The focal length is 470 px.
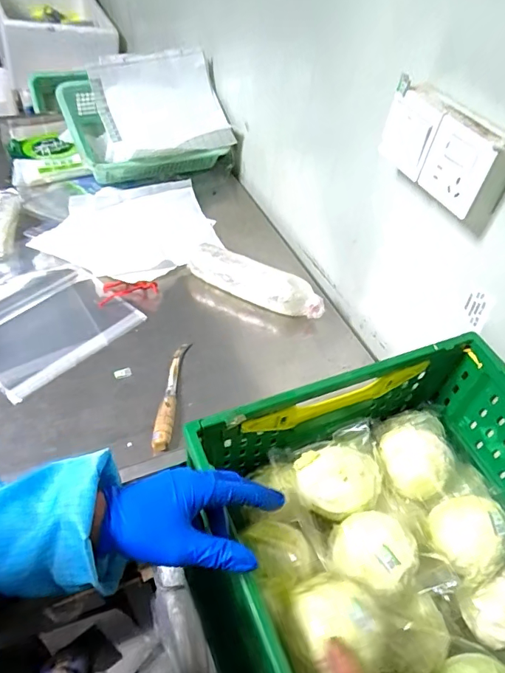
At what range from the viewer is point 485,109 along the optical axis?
65.7 centimetres

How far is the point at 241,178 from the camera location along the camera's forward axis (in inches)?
44.99

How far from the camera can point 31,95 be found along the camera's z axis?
1.50m

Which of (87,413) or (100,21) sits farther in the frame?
(100,21)

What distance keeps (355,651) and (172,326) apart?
55.3cm

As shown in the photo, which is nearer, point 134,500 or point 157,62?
point 134,500

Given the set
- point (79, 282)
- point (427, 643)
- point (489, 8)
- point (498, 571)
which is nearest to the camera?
point (427, 643)

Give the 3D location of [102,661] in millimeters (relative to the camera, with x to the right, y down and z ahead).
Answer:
(-347, 752, 1080)

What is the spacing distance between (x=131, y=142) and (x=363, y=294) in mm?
805

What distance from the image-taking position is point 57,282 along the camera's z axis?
2.794ft

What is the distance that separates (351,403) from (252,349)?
0.24 meters

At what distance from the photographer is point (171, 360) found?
0.75 m

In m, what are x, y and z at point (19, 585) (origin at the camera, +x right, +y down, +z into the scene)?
(-0.162, 0.173, 0.324)

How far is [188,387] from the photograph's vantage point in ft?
2.39

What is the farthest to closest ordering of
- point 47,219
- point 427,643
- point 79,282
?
point 47,219
point 79,282
point 427,643

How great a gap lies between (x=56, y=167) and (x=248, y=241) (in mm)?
464

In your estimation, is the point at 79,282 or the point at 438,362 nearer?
the point at 438,362

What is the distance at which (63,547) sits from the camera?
31.8cm

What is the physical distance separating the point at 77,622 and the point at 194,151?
44.90 inches

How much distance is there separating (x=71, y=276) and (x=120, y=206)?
0.23 meters

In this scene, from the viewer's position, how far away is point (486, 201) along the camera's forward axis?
1.778 feet

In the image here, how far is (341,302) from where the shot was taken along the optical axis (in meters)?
0.87

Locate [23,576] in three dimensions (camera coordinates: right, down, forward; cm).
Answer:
(-15.8, 16.6, 32.2)
